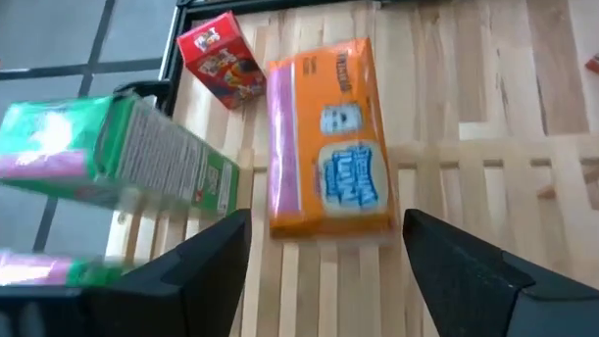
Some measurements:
how far away is the upright red box near (221,58) from the camera in this shot roughly 15 inches
What's the distance to the point at (424,65) from the camera position? roughly 16 inches
I'm trying to figure out if the point at (582,181) or the point at (229,34) is closer to the camera. Which? the point at (582,181)
Quick one: how much further out is the point at (527,110) than the point at (429,265)? roughly 11 inches
